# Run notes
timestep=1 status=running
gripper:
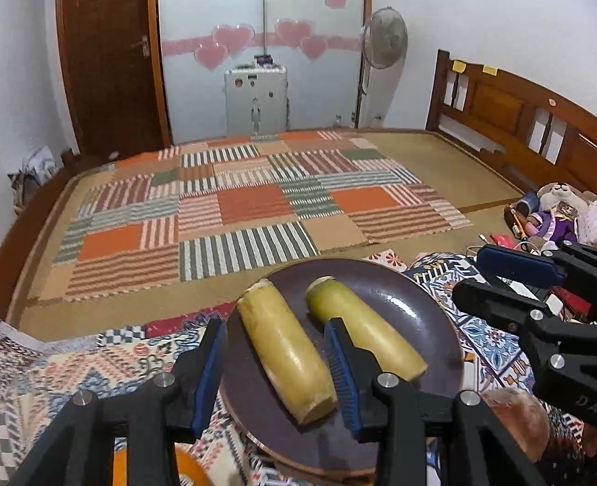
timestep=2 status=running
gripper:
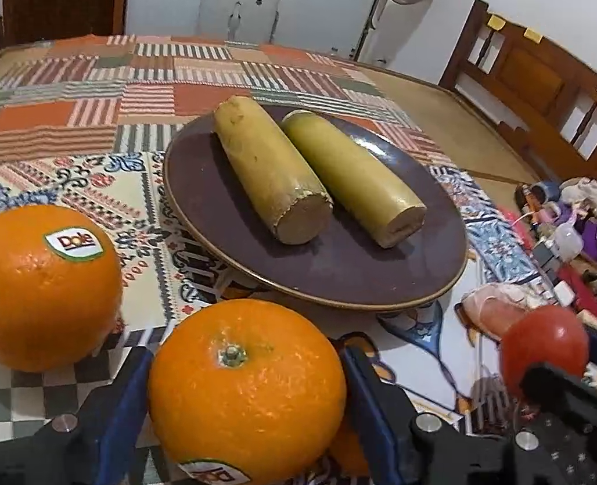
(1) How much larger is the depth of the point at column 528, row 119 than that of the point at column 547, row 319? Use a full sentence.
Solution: The offset in depth of the point at column 528, row 119 relative to the point at column 547, row 319 is 41.2 inches.
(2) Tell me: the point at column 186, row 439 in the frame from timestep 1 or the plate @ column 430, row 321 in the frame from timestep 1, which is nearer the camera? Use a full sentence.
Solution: Looking at the point at column 186, row 439 in the frame from timestep 1 and the plate @ column 430, row 321 in the frame from timestep 1, what sits nearer the lens is the point at column 186, row 439 in the frame from timestep 1.
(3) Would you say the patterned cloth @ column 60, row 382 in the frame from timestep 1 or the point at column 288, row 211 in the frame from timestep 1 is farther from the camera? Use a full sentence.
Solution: Of the patterned cloth @ column 60, row 382 in the frame from timestep 1 and the point at column 288, row 211 in the frame from timestep 1, the one with the larger depth is the point at column 288, row 211 in the frame from timestep 1.
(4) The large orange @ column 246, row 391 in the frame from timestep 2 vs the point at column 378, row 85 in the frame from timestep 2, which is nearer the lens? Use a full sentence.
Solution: Checking the large orange @ column 246, row 391 in the frame from timestep 2 against the point at column 378, row 85 in the frame from timestep 2, the one with less depth is the large orange @ column 246, row 391 in the frame from timestep 2.
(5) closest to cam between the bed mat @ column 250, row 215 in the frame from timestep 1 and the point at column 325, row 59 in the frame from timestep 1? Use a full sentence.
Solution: Between the bed mat @ column 250, row 215 in the frame from timestep 1 and the point at column 325, row 59 in the frame from timestep 1, the one closer to the camera is the bed mat @ column 250, row 215 in the frame from timestep 1.
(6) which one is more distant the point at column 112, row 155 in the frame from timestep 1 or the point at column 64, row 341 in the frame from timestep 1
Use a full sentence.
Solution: Of the two, the point at column 112, row 155 in the frame from timestep 1 and the point at column 64, row 341 in the frame from timestep 1, the farther is the point at column 112, row 155 in the frame from timestep 1.
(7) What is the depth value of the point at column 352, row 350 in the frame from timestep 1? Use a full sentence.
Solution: The z-distance from the camera to the point at column 352, row 350 in the frame from timestep 1 is 3.8 inches.
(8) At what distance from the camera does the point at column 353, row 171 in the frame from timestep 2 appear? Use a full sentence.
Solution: From the look of it, the point at column 353, row 171 in the frame from timestep 2 is 8.2 inches from the camera.
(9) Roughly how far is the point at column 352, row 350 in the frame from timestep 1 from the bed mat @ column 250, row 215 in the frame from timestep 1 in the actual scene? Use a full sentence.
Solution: Between the point at column 352, row 350 in the frame from timestep 1 and the bed mat @ column 250, row 215 in the frame from timestep 1, the distance is 25.0 inches.
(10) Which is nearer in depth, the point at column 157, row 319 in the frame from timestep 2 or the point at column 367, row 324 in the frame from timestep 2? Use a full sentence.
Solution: The nearer to the camera, of the point at column 157, row 319 in the frame from timestep 2 and the point at column 367, row 324 in the frame from timestep 2, is the point at column 157, row 319 in the frame from timestep 2.
